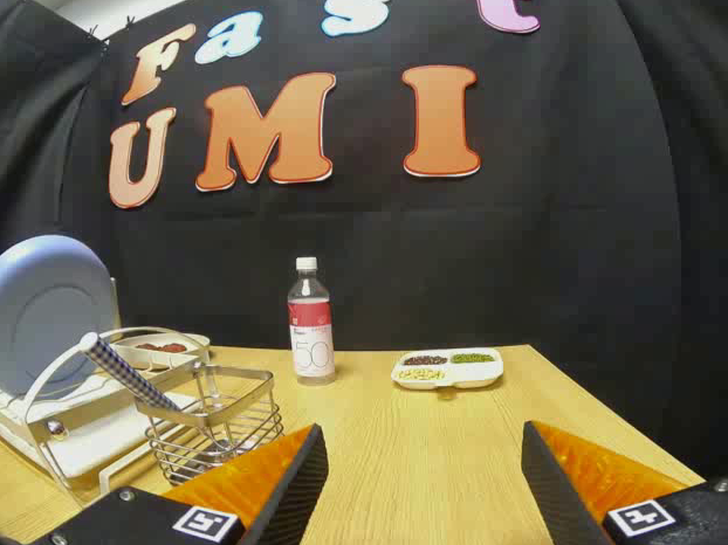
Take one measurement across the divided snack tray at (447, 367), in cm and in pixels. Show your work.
Actual size ≈ 14.9 cm
Edge pixels: (391, 372), (503, 367)
Apparent size = √((503 − 391)² + (372 − 367)²) = 112 px
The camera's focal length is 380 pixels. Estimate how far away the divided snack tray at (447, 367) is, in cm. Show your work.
Depth = focal length × actual size / apparent size = 380 × 14.9 / 112 = 50.6 cm
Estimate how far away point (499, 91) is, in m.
0.73
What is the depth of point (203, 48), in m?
0.77
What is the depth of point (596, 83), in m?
0.69
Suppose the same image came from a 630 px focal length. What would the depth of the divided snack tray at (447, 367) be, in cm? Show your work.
Depth = focal length × actual size / apparent size = 630 × 14.9 / 112 = 83.8 cm
